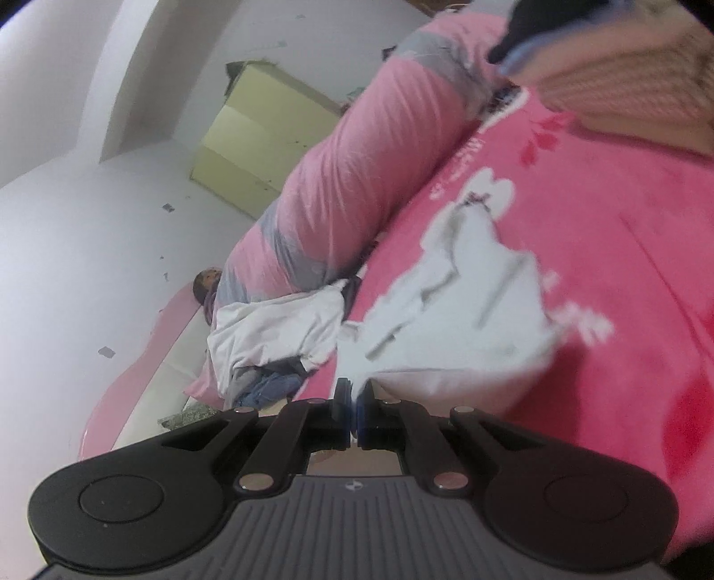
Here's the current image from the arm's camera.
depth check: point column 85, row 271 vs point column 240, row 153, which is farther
Point column 240, row 153.
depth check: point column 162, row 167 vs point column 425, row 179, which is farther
Point column 162, row 167.
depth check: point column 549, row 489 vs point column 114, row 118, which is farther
Point column 114, row 118.
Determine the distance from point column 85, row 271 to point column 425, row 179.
Approx. 5.7 feet.
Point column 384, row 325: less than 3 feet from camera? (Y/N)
Y.
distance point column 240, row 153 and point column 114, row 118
Approx. 3.4 feet.
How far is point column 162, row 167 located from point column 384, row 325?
Approx. 8.4 feet.
